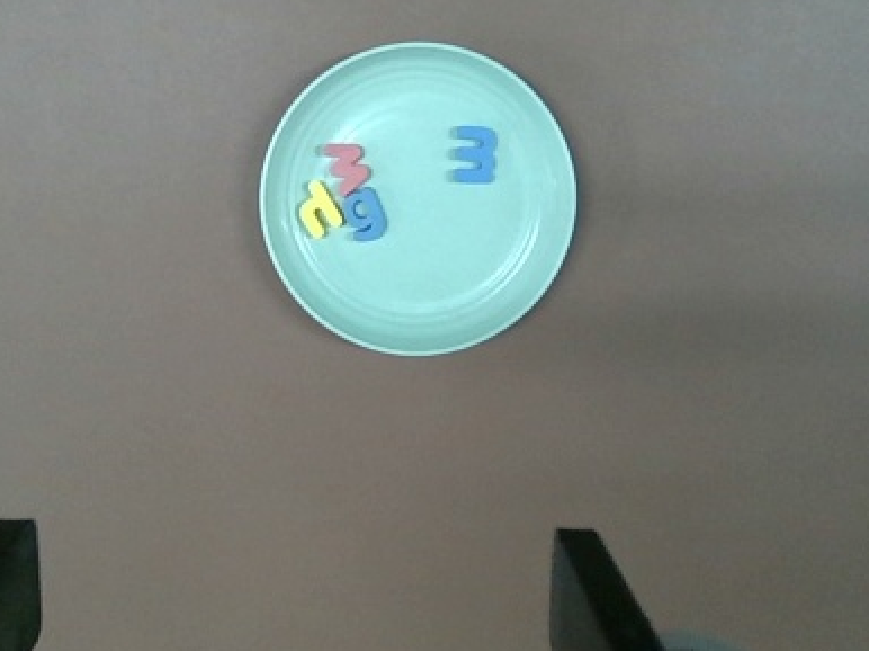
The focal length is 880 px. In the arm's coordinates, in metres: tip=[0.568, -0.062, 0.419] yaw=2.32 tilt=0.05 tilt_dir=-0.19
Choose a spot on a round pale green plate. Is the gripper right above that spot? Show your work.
Round pale green plate: at (467, 255)
Where the gripper would land: (360, 261)
Error right in the picture ≈ 0.070 m
Error up in the picture ≈ 0.003 m
Picture right, in the arm's axes = (cos(yaw), sin(yaw)) = (cos(2.32), sin(2.32)) = (-0.681, 0.732)
Picture up, in the arm's axes = (-sin(yaw), cos(yaw)) = (-0.732, -0.681)
Move = error right × picture right + error up × picture up = 0.070 × (-0.681, 0.732) + 0.003 × (-0.732, -0.681) = (-0.050, 0.049) m
New position = tip + move = (0.568, -0.062) + (-0.050, 0.049) = (0.518, -0.013) m
Length of the move = √((-0.050)² + 0.049²) = 0.070 m
Lined up (within 0.02 m)? 0.070 ≥ 0.02, so no
